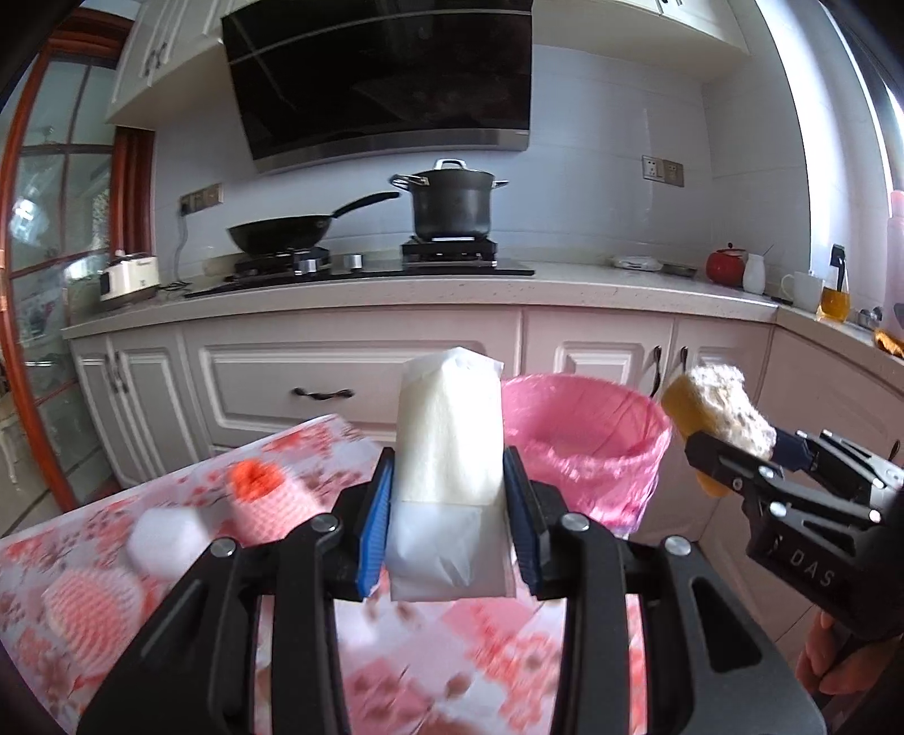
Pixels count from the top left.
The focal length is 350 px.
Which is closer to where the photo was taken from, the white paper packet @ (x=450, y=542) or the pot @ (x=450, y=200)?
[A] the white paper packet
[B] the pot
A
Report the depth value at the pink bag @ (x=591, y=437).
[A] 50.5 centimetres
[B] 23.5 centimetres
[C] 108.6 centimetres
A
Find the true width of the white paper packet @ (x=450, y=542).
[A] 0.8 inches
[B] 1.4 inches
B
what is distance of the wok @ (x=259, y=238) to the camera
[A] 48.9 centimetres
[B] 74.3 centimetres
B
